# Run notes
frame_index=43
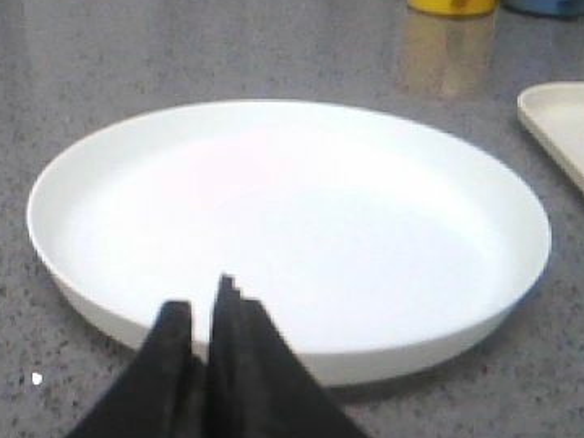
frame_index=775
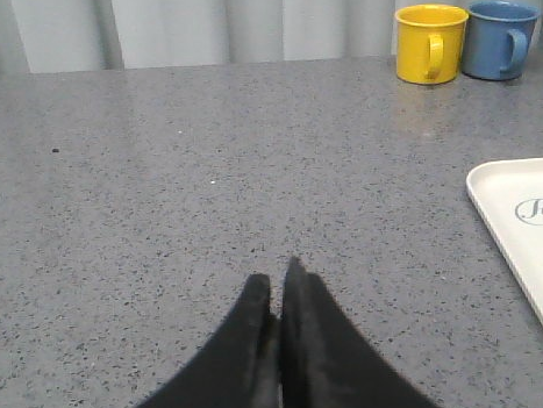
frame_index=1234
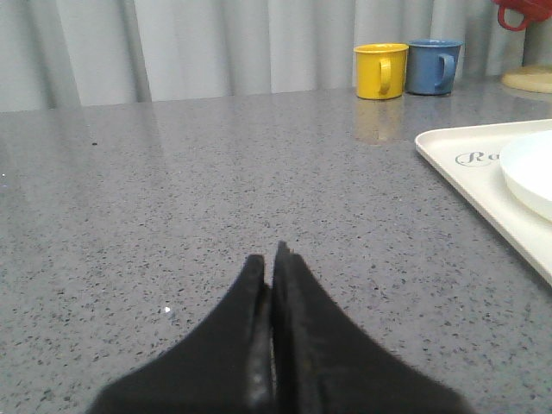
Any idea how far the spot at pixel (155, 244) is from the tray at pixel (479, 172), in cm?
26.6

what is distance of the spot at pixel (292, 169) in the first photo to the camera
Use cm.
35.8

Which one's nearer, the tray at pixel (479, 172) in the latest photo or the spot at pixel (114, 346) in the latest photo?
spot at pixel (114, 346) in the latest photo

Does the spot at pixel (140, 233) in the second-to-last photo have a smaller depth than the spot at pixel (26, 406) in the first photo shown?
Nope

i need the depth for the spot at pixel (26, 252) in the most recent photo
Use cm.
29.3

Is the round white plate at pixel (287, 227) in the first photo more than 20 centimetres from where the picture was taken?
Yep

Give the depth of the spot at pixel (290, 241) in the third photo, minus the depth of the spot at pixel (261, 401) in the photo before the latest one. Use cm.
20.4

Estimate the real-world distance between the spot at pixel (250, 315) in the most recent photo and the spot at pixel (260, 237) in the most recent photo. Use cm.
20.5

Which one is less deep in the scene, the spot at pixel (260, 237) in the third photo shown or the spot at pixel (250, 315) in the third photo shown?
spot at pixel (250, 315) in the third photo shown

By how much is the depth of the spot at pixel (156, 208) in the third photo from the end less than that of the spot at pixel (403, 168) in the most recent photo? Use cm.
6.1

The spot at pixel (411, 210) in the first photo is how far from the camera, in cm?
33.0

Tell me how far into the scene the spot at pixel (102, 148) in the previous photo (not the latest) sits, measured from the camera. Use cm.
53.2

